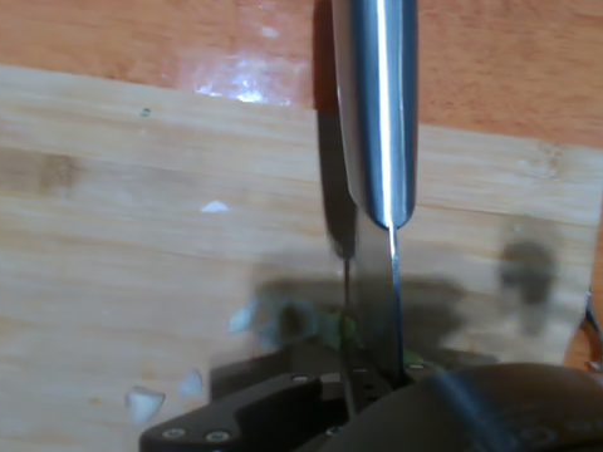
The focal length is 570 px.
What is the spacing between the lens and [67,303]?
255mm

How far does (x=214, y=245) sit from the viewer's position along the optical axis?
259 millimetres

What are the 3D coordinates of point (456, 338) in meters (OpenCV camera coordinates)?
(0.073, 0.053, 0.272)

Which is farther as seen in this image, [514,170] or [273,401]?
[514,170]

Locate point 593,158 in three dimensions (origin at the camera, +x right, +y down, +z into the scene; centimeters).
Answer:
(13.5, -3.1, 27.3)

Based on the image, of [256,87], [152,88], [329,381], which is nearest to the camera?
[329,381]

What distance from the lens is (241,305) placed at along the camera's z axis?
26.1 cm

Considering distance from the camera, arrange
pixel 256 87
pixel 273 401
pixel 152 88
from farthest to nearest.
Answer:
1. pixel 256 87
2. pixel 152 88
3. pixel 273 401

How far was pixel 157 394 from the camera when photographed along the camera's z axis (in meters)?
0.26

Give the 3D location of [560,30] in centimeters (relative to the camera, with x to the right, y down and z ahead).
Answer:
(12.6, -9.5, 28.6)

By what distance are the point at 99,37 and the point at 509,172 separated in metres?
0.20

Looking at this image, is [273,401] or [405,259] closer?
[273,401]

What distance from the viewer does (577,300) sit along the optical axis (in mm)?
277

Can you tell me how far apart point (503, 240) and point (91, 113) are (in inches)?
7.80

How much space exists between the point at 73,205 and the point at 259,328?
4.00 inches

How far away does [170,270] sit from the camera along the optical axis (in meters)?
0.26

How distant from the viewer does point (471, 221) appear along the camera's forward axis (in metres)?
0.27

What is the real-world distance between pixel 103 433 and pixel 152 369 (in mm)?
37

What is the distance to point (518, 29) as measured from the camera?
284 millimetres

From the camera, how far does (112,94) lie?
0.25 m

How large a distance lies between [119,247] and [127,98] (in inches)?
2.66

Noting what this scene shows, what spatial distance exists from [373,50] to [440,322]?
150 millimetres

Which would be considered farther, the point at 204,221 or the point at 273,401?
the point at 204,221
